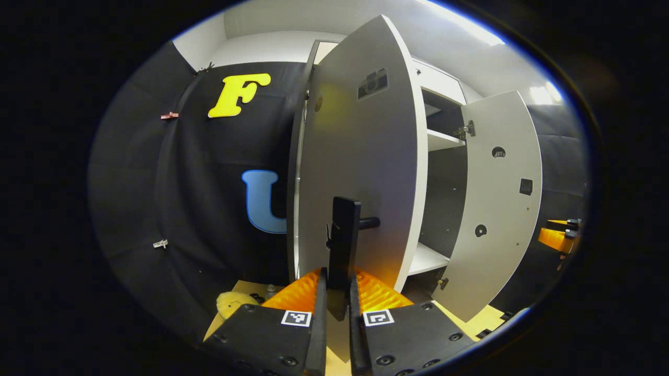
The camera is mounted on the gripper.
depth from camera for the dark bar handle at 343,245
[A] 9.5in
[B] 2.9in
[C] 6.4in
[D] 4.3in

D

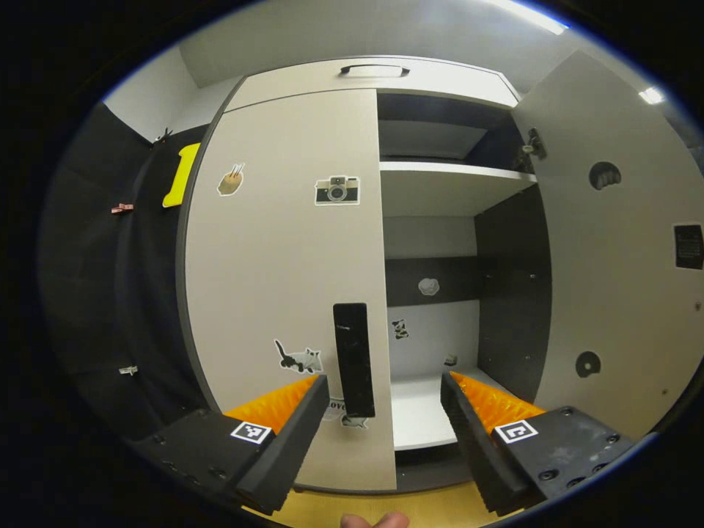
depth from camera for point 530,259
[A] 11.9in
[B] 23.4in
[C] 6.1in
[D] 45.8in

A

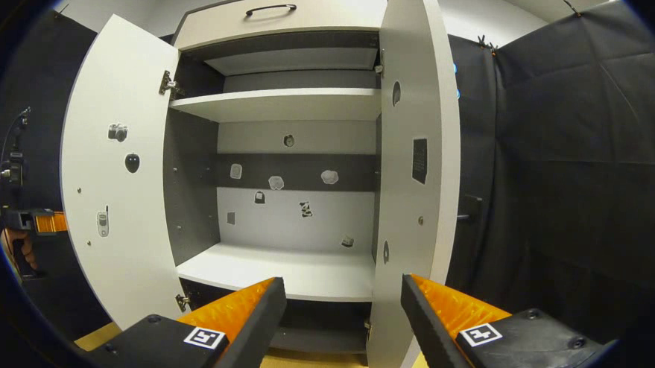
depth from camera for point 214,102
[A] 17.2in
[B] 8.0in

A

